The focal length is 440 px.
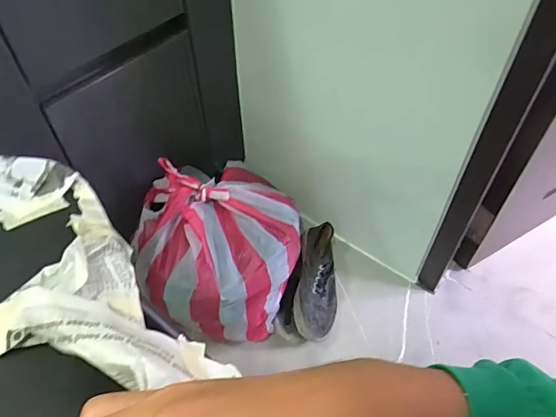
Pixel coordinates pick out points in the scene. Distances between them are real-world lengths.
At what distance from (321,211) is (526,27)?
25.56 inches

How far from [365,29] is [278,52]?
0.205 meters

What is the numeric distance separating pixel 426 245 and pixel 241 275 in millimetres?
408

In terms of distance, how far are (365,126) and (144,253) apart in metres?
0.502

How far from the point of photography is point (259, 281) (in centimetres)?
77.8

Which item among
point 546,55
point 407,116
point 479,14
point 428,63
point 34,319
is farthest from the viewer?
point 407,116

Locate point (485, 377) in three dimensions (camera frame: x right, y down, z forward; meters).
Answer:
(0.117, 0.096, 0.250)

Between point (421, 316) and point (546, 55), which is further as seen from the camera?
point (421, 316)

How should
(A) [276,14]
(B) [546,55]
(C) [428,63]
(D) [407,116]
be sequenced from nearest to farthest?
(B) [546,55], (C) [428,63], (D) [407,116], (A) [276,14]

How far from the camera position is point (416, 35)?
0.739 meters

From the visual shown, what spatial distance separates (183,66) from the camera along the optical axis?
83.6cm

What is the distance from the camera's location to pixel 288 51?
930mm

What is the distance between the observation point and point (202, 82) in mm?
888

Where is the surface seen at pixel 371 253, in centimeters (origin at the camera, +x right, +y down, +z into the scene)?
(22.6, 11.0, 106.6)

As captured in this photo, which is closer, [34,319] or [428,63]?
[34,319]

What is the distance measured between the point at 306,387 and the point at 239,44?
0.870 meters

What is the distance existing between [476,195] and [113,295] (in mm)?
617

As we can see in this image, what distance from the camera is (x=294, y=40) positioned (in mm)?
913

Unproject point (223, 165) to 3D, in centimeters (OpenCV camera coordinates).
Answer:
(-11.7, -9.3, 94.7)

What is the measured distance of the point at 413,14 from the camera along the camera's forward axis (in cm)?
73.5

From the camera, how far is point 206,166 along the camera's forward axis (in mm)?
998

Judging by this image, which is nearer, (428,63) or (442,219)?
(428,63)

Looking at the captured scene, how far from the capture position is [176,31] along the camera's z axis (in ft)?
2.548
